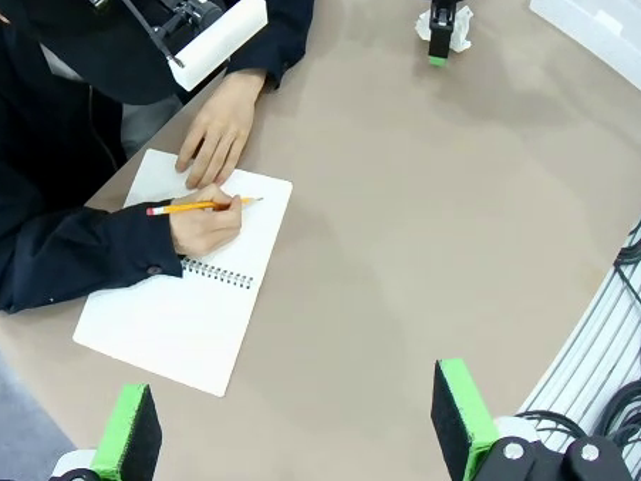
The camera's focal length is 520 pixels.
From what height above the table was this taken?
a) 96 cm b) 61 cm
b
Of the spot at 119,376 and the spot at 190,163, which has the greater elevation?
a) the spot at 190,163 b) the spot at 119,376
a
